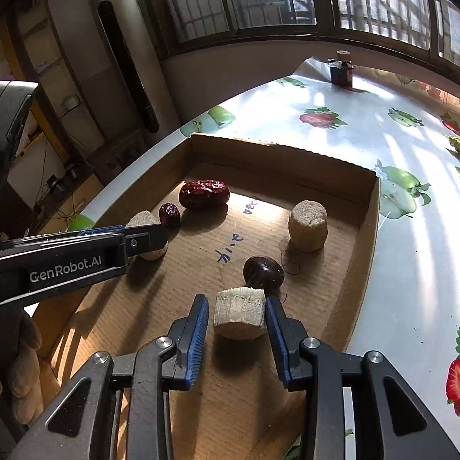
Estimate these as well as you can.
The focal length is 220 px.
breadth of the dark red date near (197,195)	2.6 cm
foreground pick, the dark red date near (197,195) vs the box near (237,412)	the box
